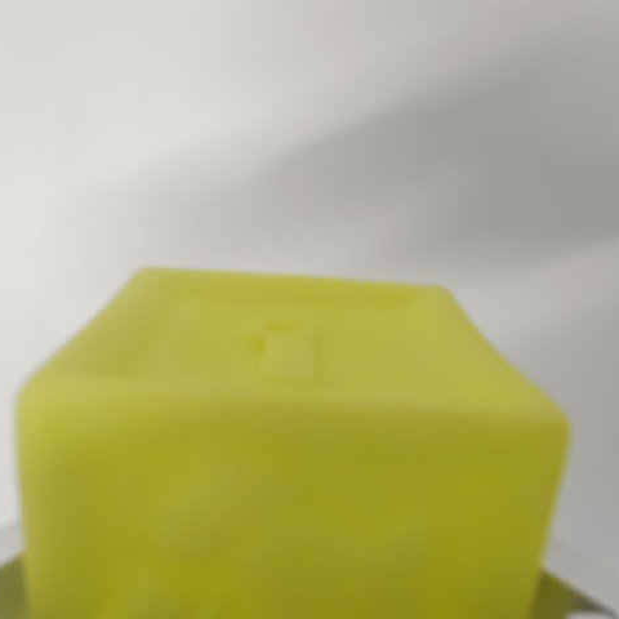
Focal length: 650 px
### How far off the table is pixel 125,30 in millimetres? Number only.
0

